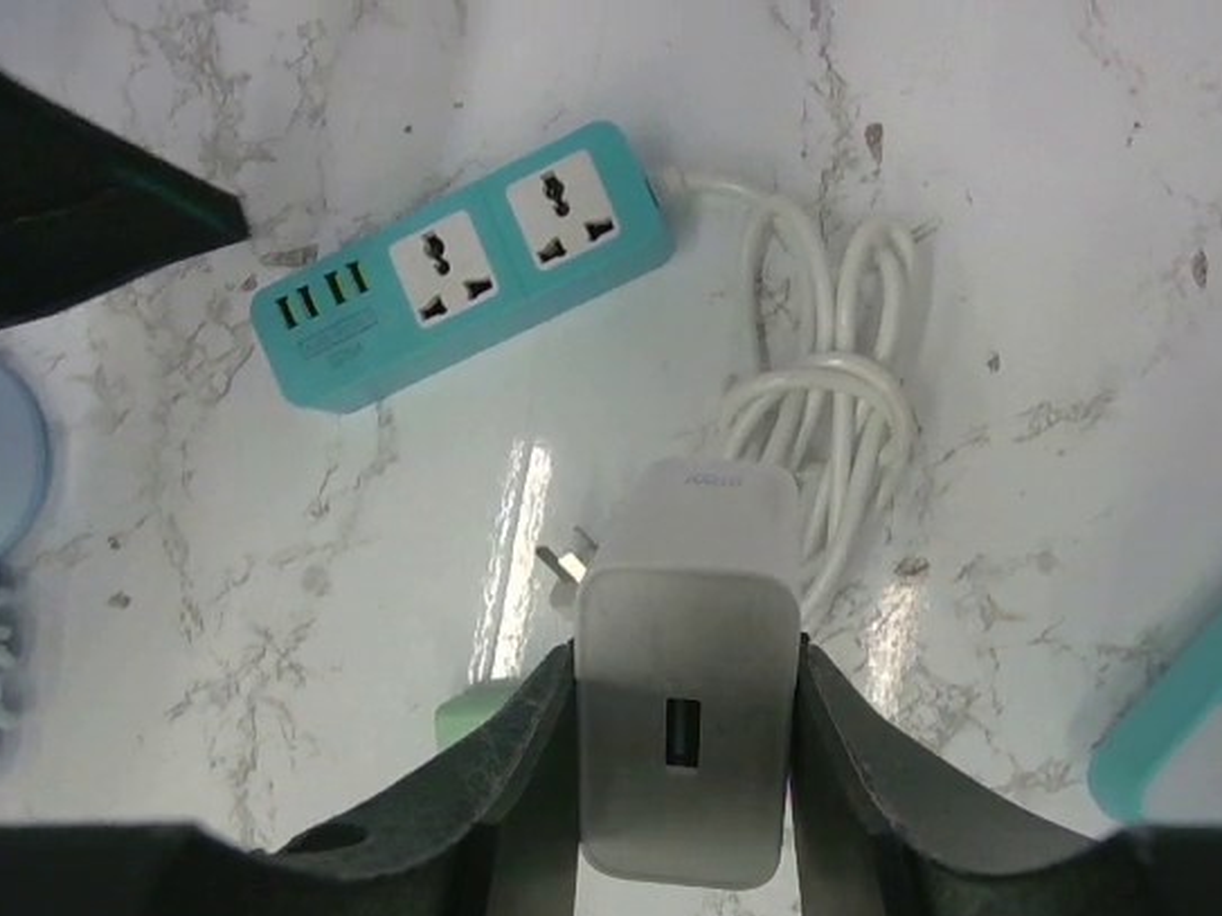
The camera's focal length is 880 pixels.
Operator: Of the white plug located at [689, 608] and the teal power strip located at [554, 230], is the white plug the one that isn't nearer the camera?
Robot: No.
Operator: If a gripper is opened to exactly fit the teal power strip and then used on the white plug, would the opening be too wide or too narrow?
Robot: Too wide.
Operator: If you rescaled a life-size picture of the white plug to the real size of the teal power strip, would it get smaller?
Robot: No.
Operator: A robot must reject the incorrect claim about distance to the camera. Which does it reject: the teal power strip is nearer or the white plug is nearer?
Robot: The teal power strip is nearer.
